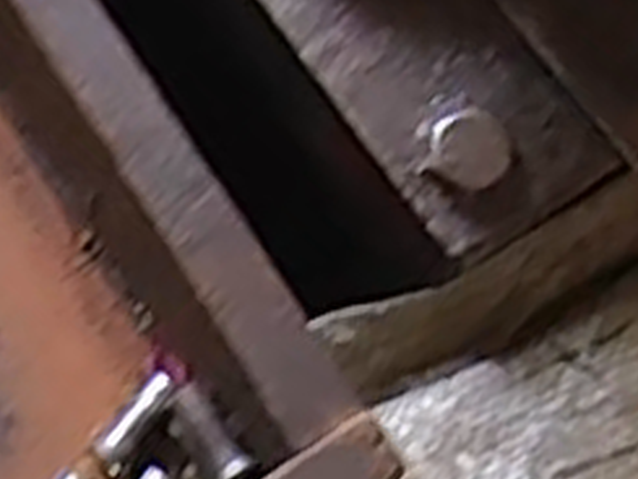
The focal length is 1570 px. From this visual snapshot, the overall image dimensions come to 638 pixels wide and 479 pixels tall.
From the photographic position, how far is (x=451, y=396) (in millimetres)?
397

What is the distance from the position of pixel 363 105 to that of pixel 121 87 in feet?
0.215

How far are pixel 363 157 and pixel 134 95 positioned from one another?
65 mm

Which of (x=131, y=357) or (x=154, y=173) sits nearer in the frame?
(x=154, y=173)

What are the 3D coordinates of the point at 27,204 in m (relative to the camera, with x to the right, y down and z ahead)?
(-0.074, -0.009, 0.393)

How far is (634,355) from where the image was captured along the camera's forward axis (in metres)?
0.397

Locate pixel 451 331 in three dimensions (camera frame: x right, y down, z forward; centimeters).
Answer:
(3.4, 2.4, 40.8)

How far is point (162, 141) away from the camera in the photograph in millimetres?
347

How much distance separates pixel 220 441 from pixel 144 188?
6.4cm

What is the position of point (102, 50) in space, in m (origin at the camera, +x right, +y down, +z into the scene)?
(-0.049, -0.043, 0.350)

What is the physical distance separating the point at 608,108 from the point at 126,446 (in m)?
0.138

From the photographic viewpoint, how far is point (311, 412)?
1.111ft

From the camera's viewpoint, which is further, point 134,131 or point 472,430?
point 472,430

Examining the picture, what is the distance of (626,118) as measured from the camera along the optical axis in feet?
1.218

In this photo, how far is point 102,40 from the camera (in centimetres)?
35.0

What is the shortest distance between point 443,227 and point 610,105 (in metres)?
0.048

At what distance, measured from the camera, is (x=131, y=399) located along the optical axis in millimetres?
379

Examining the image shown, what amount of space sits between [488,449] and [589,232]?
2.55 inches

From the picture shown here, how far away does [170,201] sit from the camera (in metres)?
0.345

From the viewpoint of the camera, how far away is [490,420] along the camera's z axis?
1.285 feet
